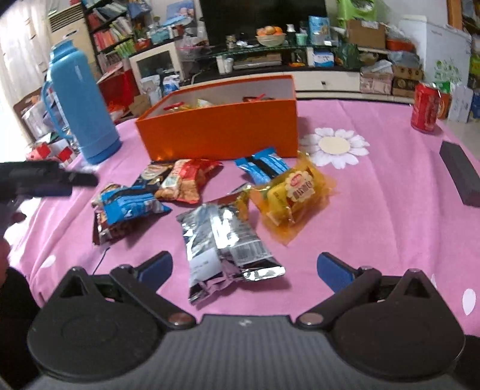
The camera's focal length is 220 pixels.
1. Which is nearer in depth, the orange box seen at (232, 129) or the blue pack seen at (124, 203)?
The blue pack
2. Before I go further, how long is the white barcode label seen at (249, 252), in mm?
30 millimeters
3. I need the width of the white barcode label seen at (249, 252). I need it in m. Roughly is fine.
0.02 meters
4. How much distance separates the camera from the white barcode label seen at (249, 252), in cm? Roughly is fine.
20 centimeters
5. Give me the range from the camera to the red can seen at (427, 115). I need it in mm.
342 millimeters
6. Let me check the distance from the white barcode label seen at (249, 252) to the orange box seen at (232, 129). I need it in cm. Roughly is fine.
21 centimeters
